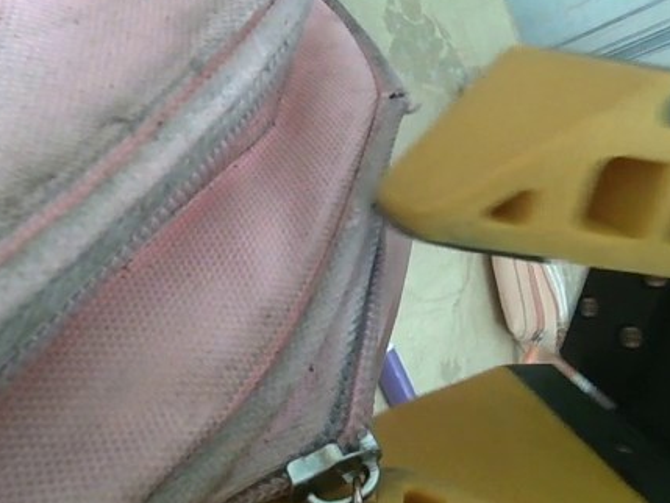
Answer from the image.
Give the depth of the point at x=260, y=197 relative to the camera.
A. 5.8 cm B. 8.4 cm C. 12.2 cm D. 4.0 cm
B. 8.4 cm
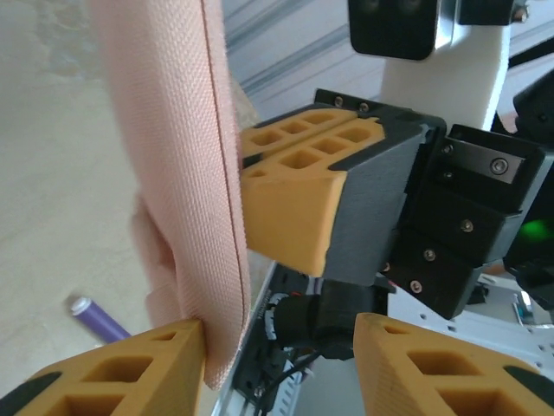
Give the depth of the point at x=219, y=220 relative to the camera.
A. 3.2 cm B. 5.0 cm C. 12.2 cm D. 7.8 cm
D. 7.8 cm
